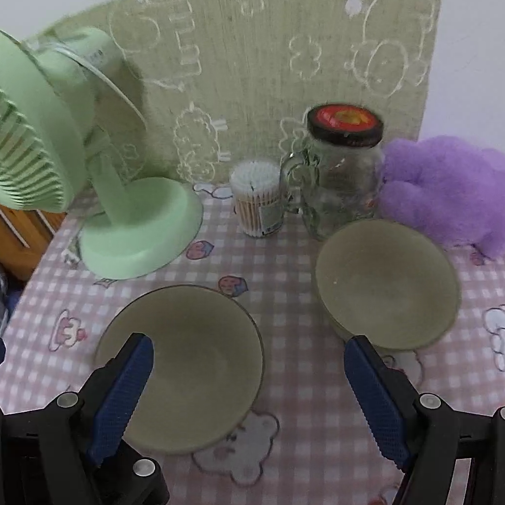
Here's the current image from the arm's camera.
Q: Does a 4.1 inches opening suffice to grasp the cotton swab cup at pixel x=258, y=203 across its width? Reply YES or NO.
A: YES.
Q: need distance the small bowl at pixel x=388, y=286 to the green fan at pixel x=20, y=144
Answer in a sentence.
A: I get 12.4 inches.
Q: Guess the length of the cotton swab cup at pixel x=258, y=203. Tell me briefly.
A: Best guess, 3.5 inches.
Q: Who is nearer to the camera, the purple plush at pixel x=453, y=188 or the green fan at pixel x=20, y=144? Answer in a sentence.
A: The green fan is closer.
